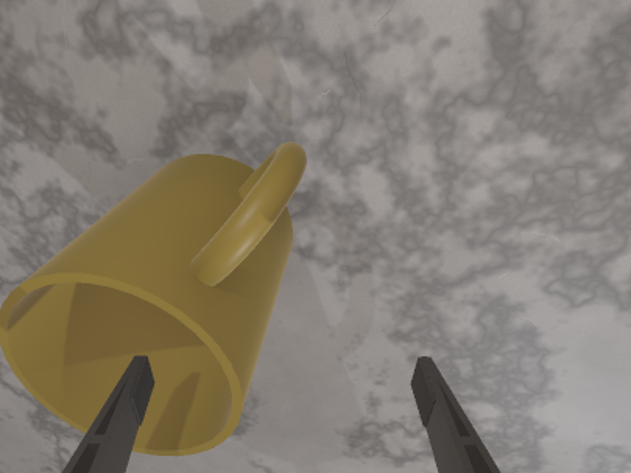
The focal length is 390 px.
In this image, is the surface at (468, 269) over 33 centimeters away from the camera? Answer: No.
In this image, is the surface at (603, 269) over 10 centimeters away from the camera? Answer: Yes.
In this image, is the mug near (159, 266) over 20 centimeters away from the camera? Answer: No.
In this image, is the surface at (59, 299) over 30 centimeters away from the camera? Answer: No.
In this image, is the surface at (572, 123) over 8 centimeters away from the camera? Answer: Yes.
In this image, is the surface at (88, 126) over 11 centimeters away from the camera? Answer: Yes.
